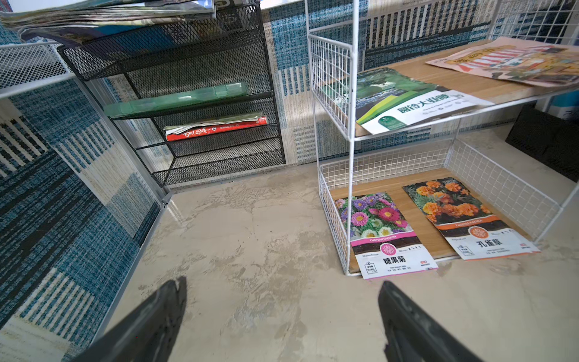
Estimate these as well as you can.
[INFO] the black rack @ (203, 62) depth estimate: 0.482 metres.
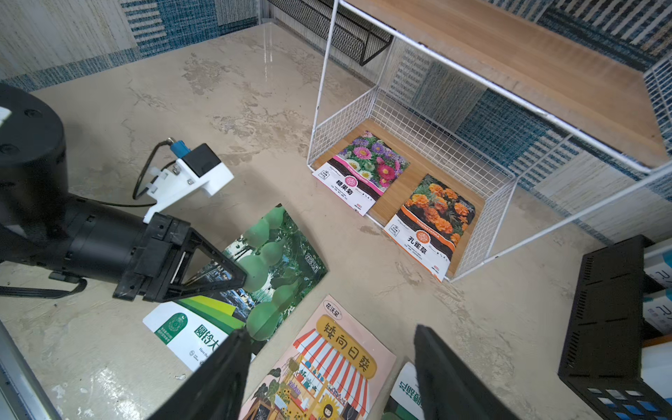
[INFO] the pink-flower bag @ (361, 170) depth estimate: 0.444 metres.
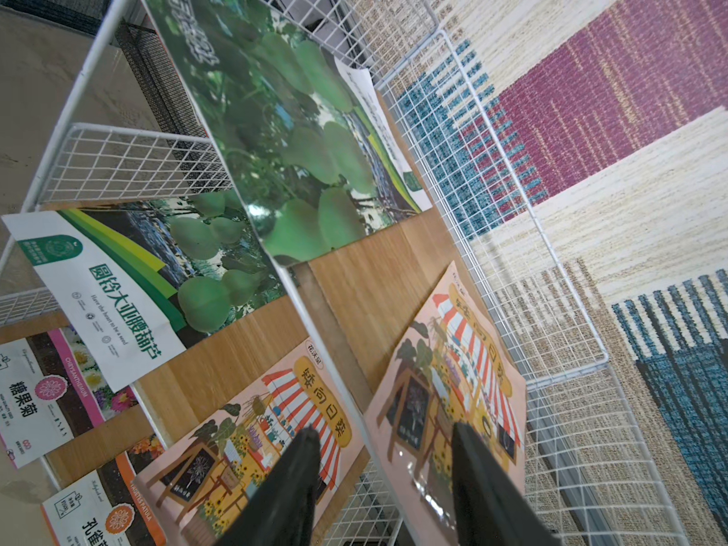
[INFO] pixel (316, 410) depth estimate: 0.289 metres.
